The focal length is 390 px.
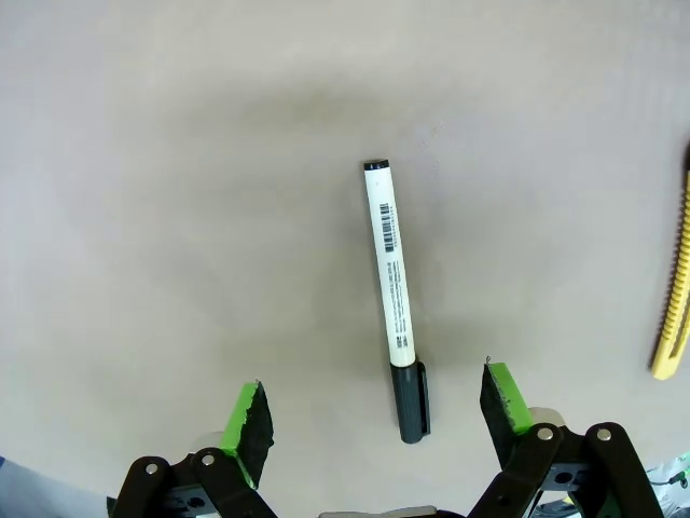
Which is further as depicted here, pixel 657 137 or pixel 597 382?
pixel 597 382

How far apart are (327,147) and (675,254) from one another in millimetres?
191

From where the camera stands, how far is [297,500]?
0.717 ft

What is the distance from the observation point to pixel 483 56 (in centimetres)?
13.3

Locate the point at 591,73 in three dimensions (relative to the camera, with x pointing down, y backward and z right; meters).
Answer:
(-0.082, -0.131, 0.108)

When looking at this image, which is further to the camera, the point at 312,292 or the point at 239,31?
the point at 312,292

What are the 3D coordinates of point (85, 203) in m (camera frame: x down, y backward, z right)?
(-0.028, -0.156, -0.122)

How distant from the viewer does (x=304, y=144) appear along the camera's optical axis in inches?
5.78

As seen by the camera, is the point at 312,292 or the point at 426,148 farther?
the point at 312,292

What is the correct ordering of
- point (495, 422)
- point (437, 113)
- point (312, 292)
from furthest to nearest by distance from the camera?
point (312, 292) → point (437, 113) → point (495, 422)

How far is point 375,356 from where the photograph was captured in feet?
0.583

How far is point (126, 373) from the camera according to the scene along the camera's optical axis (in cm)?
18.8

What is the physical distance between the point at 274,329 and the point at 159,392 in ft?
0.271

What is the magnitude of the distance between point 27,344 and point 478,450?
28.6 cm

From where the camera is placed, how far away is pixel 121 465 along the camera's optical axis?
218 mm

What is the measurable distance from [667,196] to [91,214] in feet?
0.934

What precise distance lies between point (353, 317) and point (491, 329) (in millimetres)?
65

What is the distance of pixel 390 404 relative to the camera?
188mm

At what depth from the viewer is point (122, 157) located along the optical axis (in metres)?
0.149

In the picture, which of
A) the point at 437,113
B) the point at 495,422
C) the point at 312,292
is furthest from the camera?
the point at 312,292

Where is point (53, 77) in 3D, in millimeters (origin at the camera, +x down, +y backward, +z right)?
(-89, -135, -139)

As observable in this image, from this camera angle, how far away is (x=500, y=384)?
124mm

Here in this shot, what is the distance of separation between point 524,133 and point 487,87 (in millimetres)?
24
